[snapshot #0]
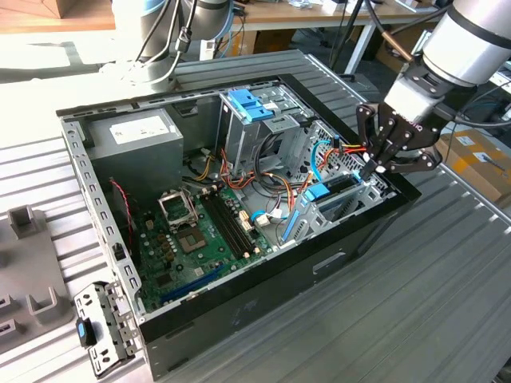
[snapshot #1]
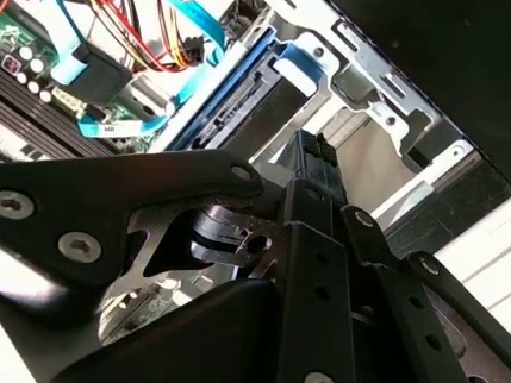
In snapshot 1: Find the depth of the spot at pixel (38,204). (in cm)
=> 8.0 centimetres
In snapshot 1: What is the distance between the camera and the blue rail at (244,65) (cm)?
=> 17.4 centimetres
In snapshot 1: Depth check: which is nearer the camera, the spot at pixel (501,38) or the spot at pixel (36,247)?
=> the spot at pixel (36,247)
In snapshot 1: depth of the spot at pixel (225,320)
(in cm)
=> 7.8 centimetres
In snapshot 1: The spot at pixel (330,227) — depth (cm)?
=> 11.8 centimetres
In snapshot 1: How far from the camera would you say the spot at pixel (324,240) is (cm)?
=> 10.0 centimetres
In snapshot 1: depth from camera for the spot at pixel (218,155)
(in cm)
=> 11.9 centimetres
